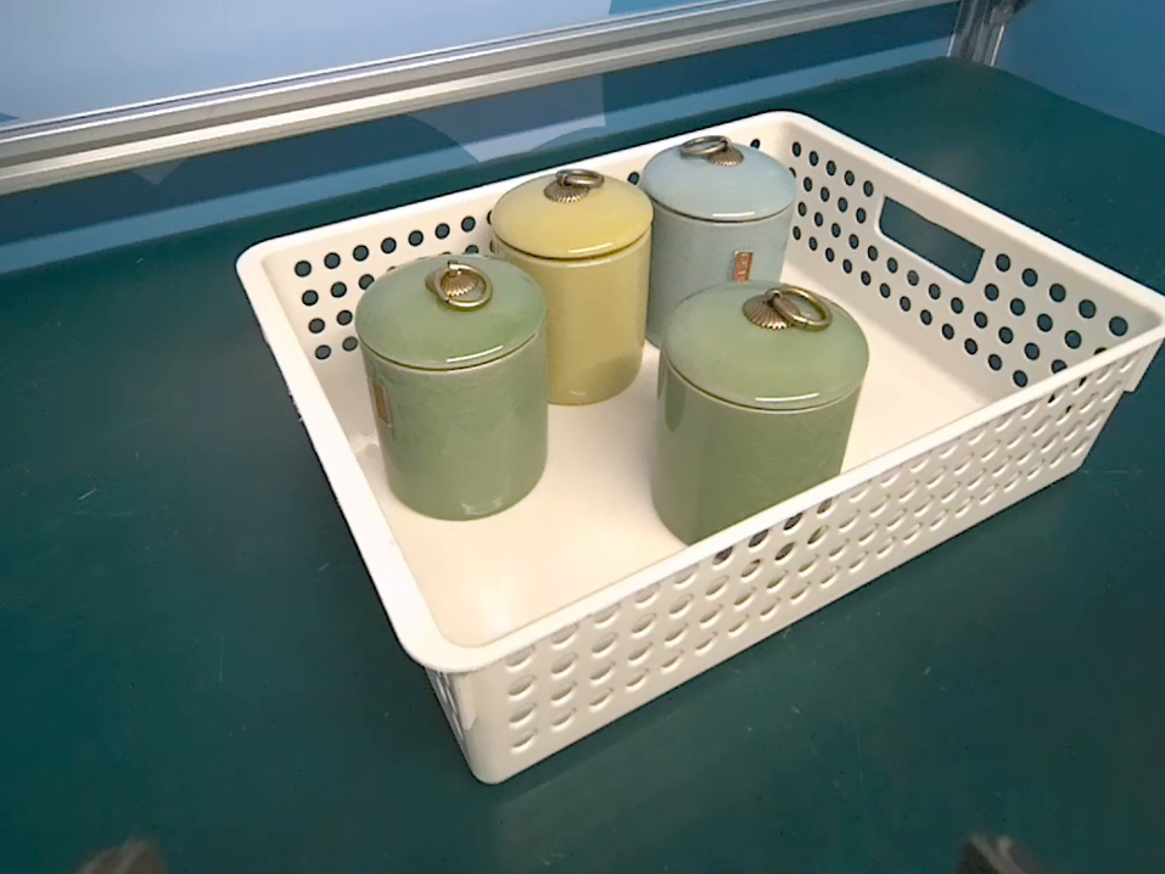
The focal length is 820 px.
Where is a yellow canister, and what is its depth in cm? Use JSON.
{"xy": [566, 222], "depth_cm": 36.5}
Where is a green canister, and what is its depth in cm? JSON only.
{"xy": [452, 318], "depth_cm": 31.3}
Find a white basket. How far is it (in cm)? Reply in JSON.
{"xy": [631, 627], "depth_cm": 25.0}
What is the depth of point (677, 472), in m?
0.328
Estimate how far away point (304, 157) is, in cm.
58.2
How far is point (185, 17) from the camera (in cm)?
51.6
